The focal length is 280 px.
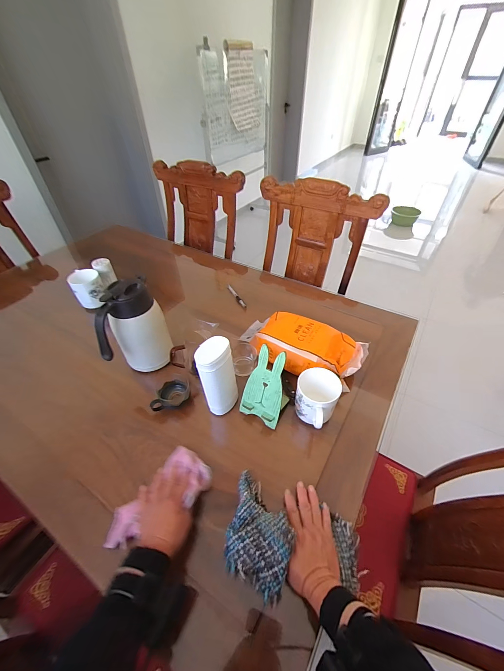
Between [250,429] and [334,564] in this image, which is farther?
[250,429]

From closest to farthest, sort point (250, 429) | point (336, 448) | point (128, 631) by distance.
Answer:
point (128, 631) < point (336, 448) < point (250, 429)

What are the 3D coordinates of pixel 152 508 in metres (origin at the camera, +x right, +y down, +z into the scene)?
(-0.173, 0.301, 0.469)

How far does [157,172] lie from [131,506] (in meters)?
1.46

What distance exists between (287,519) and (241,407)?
240 mm

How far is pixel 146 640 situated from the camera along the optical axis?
0.34 meters

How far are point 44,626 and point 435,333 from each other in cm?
260.0

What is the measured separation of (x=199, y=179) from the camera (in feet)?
4.30

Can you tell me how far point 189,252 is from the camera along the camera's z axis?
1.67 meters

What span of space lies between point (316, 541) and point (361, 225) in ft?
3.43

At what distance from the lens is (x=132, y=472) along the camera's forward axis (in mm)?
541

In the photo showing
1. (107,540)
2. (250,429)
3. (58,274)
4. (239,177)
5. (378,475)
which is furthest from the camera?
(58,274)

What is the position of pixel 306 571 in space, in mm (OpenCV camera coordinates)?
(82, 355, 403)

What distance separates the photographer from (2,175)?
147.4 cm

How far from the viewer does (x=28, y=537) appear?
32.26 inches

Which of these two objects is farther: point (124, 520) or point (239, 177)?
point (239, 177)

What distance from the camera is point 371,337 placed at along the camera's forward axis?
824 millimetres

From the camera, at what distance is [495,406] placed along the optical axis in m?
1.95

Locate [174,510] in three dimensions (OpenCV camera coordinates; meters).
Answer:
(-0.130, 0.295, 0.455)

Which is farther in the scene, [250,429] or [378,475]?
[378,475]

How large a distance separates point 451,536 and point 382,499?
223 mm

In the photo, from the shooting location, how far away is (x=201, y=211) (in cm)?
142.4
